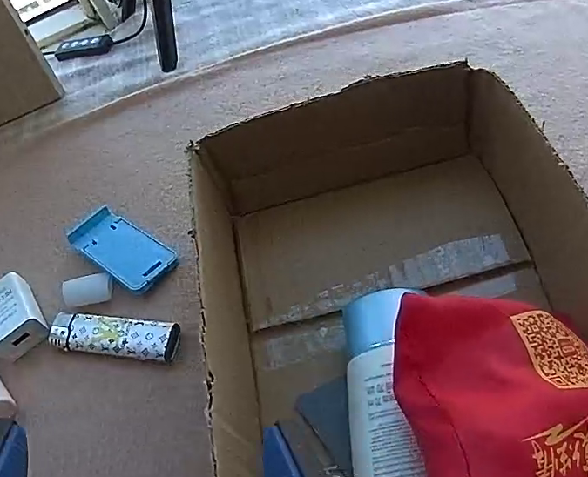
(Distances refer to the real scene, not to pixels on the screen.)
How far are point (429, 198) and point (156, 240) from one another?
0.167 m

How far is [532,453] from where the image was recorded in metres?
0.150

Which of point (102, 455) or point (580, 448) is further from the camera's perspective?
point (102, 455)

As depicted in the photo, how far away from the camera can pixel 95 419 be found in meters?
0.262

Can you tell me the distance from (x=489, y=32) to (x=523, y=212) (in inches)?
7.49

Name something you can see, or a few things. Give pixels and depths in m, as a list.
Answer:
- red pouch [512,429]: 0.155 m
- spray bottle [378,385]: 0.210 m
- power strip [85,48]: 0.496 m
- cardboard box [208,298]: 0.222 m

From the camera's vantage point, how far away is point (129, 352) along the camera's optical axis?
0.273 metres

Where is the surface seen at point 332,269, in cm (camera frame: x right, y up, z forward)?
(2.0, -1.6, 28.3)

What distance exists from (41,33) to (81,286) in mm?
390

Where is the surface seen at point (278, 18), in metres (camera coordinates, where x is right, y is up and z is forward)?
(-0.005, 0.195, 0.455)

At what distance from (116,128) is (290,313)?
0.761 feet

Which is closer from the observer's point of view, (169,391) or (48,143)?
(169,391)

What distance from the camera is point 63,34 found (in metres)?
0.535

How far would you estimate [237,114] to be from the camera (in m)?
0.383

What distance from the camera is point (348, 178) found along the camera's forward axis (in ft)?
1.011

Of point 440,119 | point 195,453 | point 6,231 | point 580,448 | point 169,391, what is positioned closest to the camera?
point 580,448

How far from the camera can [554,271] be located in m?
0.243

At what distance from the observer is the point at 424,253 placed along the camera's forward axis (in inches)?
10.93
